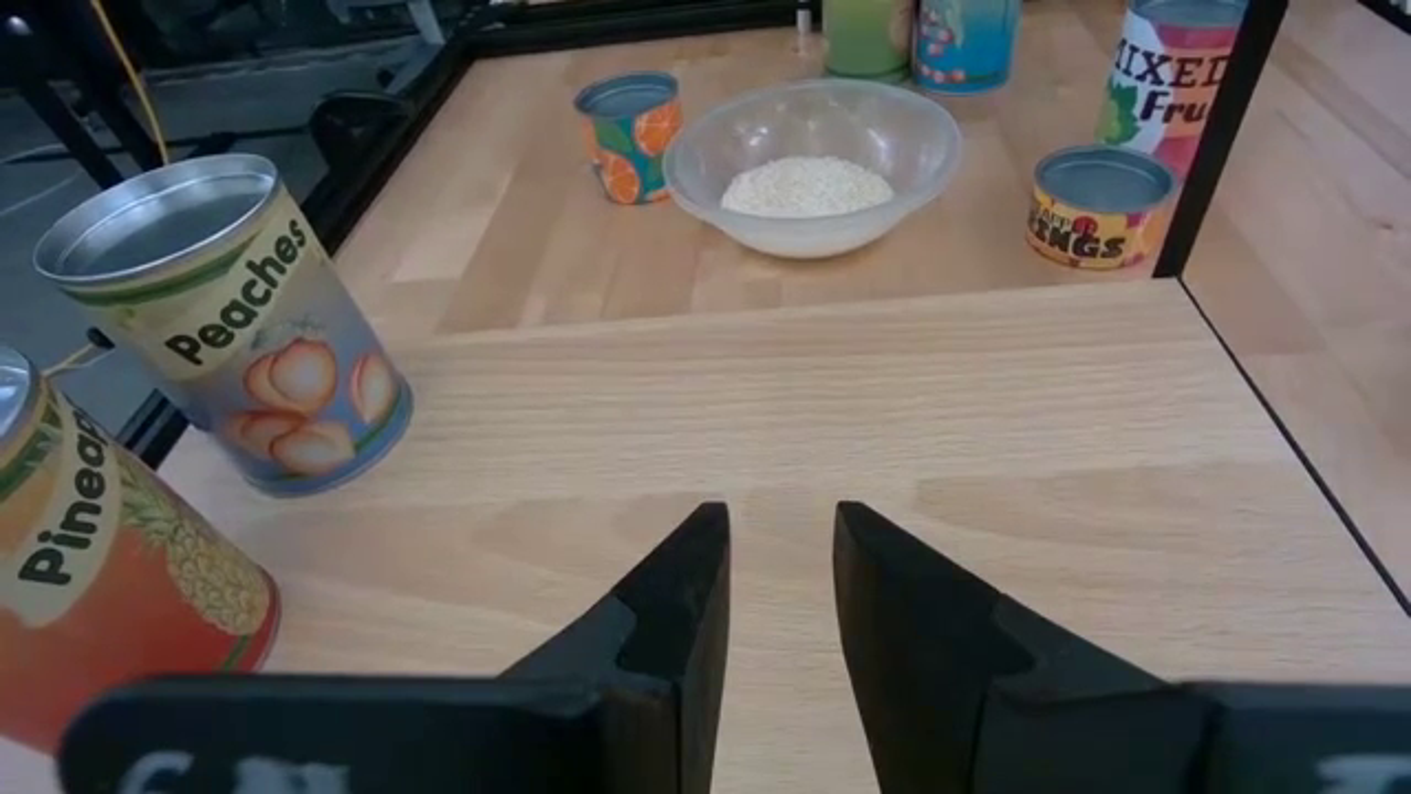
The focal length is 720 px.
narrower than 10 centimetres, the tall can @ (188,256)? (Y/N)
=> Y
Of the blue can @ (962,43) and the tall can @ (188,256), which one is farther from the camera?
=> The blue can
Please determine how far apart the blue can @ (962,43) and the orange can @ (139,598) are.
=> Approx. 52.1 centimetres
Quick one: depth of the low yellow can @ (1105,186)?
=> Approx. 35.2 centimetres
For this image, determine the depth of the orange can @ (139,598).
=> Approx. 17.7 centimetres
